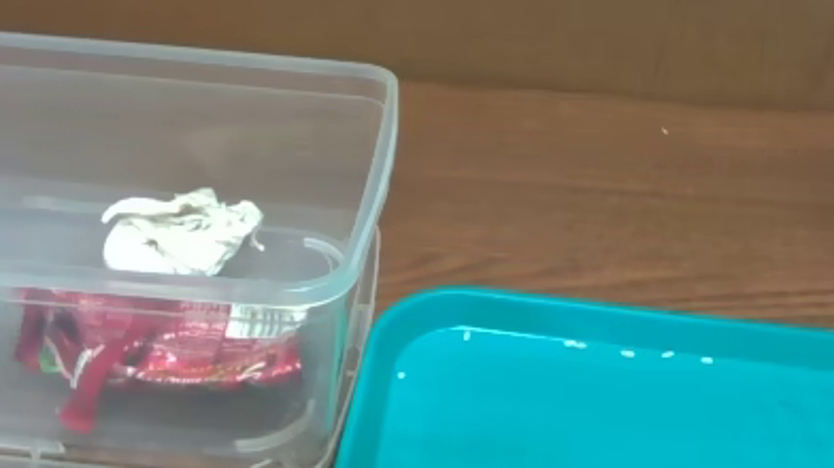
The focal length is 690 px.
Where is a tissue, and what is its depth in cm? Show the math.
Pixel: (186, 230)
Edge pixels: (109, 231), (254, 231)
Size in the image = 254 - 109 = 145 px
Actual size ≈ 7.2 cm
Distance = focal length · actual size / size in the image = 690 · 7.2 / 145 = 34.3 cm
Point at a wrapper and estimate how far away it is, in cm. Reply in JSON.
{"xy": [156, 352], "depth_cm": 23.9}
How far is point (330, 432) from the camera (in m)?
0.279
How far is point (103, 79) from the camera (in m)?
0.355
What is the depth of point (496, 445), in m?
0.294
